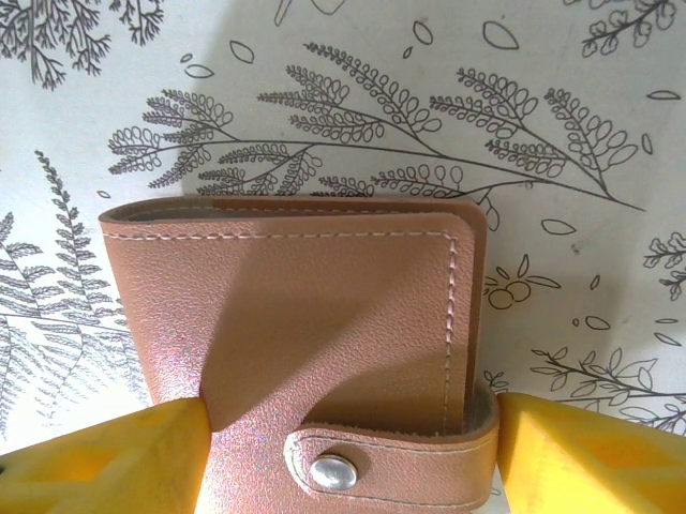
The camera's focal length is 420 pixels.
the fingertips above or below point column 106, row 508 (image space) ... above
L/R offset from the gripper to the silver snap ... 0.004 m left
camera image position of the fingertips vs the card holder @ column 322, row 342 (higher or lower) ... lower
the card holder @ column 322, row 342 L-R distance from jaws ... 0.006 m left
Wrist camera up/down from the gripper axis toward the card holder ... up
